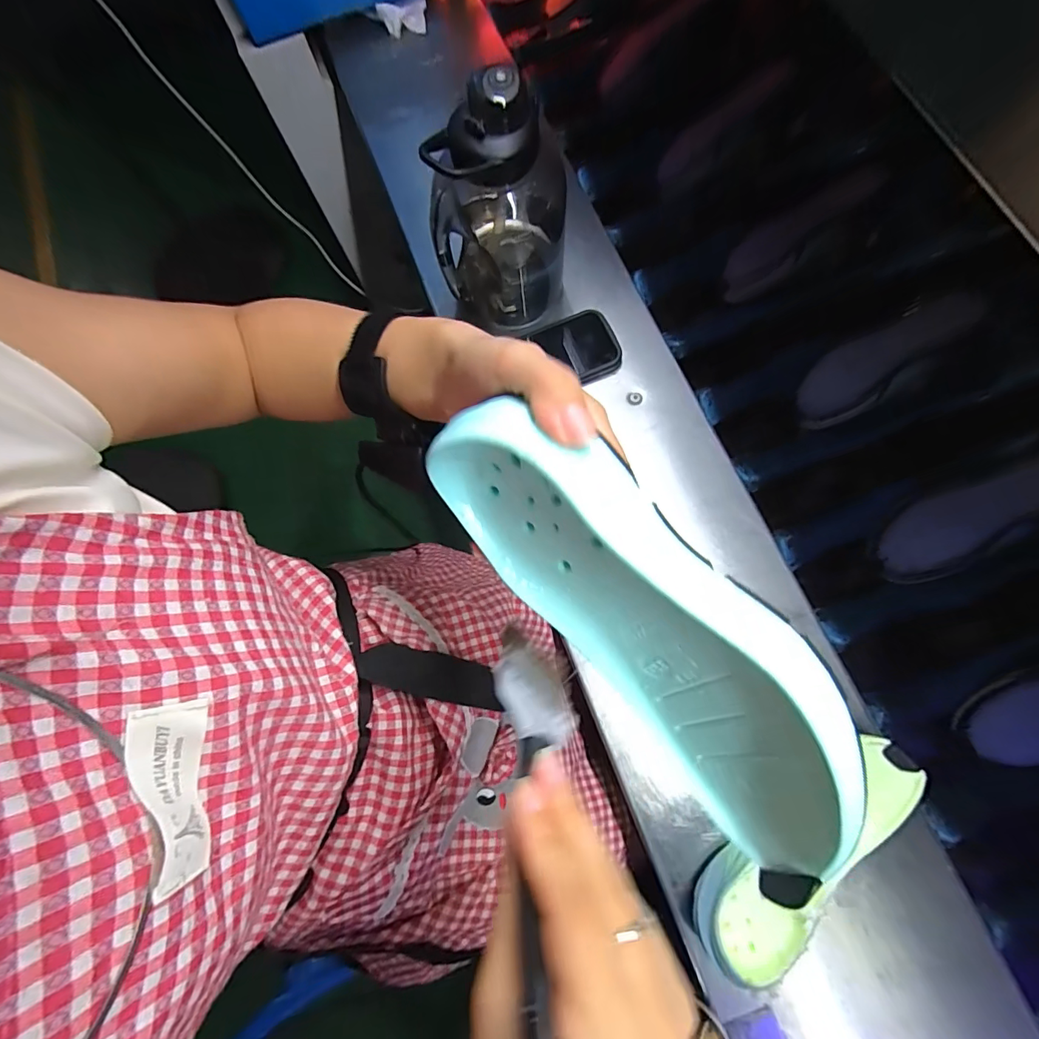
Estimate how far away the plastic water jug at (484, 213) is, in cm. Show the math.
Endpoints: (479, 68), (518, 333)
Actual span ≈ 26.9 cm
Span in pixels = √((518 - 479)² + (333 - 68)²) = 268 px
Focal length ≈ 480 px
Depth = focal length · actual span / span in pixels = 480 · 26.9 / 268 = 48.2 cm
